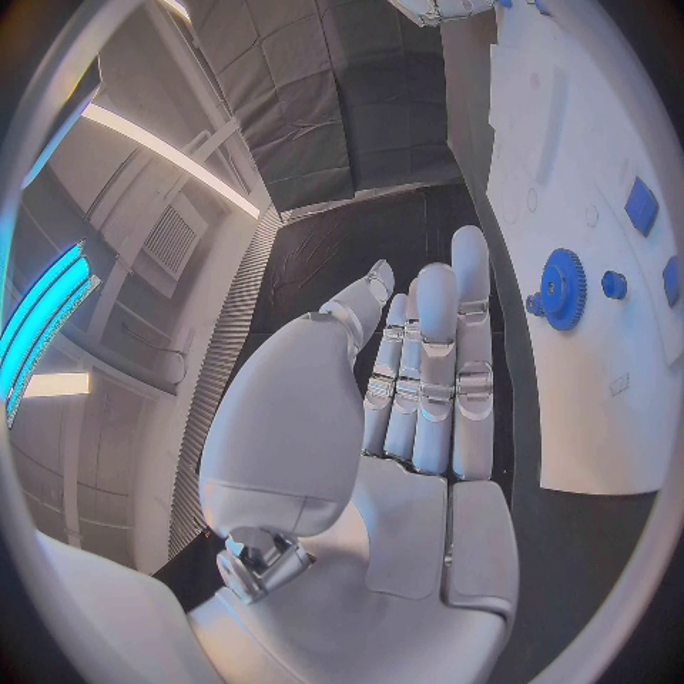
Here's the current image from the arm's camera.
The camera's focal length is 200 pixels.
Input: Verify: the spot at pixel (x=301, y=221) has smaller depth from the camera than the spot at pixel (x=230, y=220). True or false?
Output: True.
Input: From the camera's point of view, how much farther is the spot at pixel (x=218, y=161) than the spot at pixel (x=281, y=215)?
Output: 24 centimeters.
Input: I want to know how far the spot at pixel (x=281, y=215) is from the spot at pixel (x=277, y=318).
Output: 84 centimeters.
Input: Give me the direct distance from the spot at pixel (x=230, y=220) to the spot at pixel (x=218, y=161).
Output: 65 centimeters.
